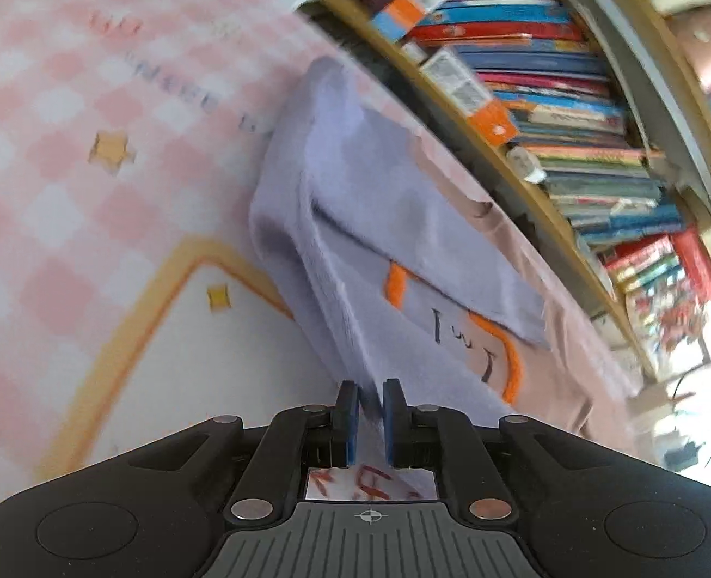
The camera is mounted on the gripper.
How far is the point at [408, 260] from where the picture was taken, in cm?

27.1 cm

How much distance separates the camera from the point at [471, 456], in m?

0.075 m

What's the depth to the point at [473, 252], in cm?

34.3 cm

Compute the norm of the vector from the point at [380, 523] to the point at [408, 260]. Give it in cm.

22.4 cm

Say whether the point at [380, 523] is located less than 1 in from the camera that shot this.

nope

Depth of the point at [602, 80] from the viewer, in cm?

41.4 cm

